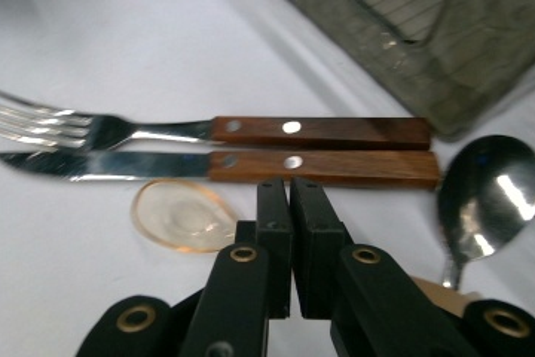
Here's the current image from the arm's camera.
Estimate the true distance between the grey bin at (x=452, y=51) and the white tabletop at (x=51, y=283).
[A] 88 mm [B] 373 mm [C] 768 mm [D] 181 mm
D
